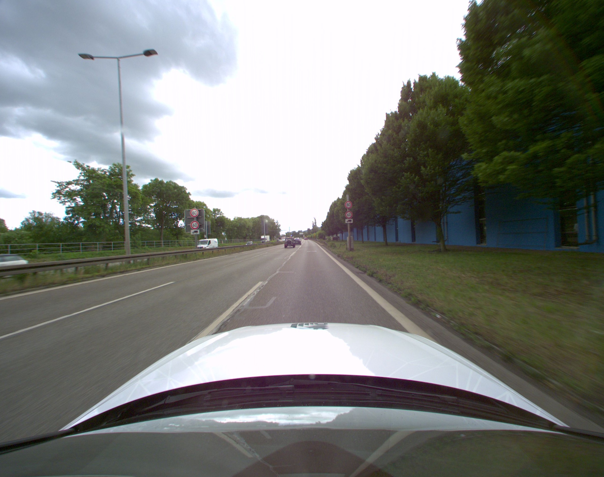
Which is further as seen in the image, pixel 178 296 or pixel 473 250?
pixel 473 250

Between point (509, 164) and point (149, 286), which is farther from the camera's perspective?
point (149, 286)

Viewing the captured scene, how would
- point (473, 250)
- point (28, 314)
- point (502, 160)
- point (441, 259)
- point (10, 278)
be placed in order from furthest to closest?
point (473, 250), point (441, 259), point (10, 278), point (502, 160), point (28, 314)

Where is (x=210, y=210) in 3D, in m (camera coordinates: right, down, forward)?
(-30.16, -8.36, 71.21)

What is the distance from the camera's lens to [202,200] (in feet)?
205

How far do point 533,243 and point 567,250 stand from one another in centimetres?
248

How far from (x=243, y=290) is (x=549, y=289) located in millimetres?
7765

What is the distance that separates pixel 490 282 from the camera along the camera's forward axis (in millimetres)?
6266

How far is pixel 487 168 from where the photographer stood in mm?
6346

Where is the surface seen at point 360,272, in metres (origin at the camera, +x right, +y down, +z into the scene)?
(2.49, 1.58, 10.35)

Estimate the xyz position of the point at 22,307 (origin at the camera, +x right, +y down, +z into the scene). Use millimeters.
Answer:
(-6657, 1628, 5307)

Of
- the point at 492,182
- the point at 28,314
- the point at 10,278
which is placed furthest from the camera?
the point at 10,278

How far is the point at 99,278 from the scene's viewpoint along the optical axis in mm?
9243

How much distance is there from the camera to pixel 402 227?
36833 millimetres

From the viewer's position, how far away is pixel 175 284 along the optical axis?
7.61 meters

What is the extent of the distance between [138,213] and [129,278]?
35.3m

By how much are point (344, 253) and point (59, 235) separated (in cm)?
3842

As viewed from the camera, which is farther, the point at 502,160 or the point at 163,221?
the point at 163,221

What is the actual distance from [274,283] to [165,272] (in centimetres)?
647

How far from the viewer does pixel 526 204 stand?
15.8 m

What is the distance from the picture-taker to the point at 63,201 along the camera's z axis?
30844 millimetres

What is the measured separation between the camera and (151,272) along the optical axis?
1094 centimetres

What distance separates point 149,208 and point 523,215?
48616mm
